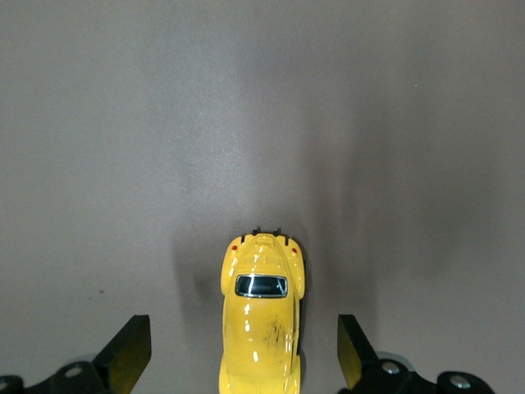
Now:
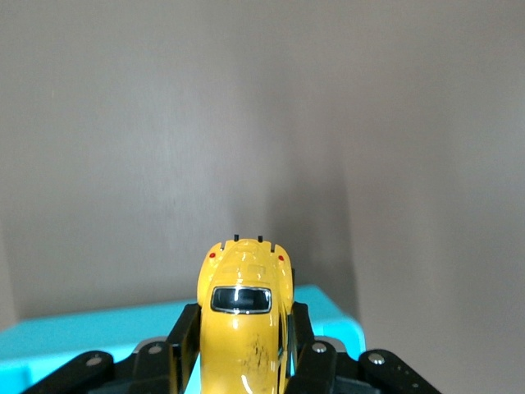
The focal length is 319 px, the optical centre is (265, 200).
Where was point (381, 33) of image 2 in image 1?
[466, 12]
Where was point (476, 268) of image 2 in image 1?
out of view
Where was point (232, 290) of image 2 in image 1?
moved
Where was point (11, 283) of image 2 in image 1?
out of view
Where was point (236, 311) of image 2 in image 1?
moved
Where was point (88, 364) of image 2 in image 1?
on the gripper
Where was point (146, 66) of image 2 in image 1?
[42, 76]
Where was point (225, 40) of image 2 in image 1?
[172, 31]
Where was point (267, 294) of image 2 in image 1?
moved
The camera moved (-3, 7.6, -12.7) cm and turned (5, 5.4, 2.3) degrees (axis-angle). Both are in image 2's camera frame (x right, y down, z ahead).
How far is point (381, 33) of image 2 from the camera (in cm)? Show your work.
Match in image 1: (466, 12)
Lens distortion: small
Without the rotation = (466, 12) rotated by (-5, -5.4, -2.3) degrees = (412, 49)
Parallax in x = 412 - 381 = 31 px
Pixels from centre = 412 - 265 = 147 px
Depth = (focal length * move right - pixels from centre * move ahead) / parallax = (319 * (-3) - 147 * (-12.7)) / 31 = (-957 - (-1866.9)) / 31 = 909.9 / 31 = 29.4 cm
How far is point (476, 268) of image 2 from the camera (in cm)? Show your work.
Match in image 1: out of view, so can't triangulate
Depth ~ 31.6 cm
